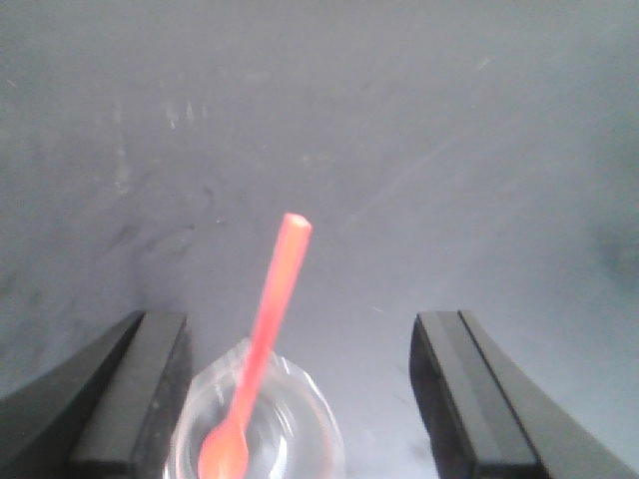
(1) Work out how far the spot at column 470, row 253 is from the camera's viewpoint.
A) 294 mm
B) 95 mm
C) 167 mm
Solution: A
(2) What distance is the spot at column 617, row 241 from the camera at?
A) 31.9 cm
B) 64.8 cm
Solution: A
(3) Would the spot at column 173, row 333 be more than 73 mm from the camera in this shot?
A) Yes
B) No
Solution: A
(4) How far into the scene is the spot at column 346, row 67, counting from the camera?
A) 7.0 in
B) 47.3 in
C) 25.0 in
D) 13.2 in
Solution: D
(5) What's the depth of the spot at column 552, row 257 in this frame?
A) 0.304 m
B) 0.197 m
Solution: A
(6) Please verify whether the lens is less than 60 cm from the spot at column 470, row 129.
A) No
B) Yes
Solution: B
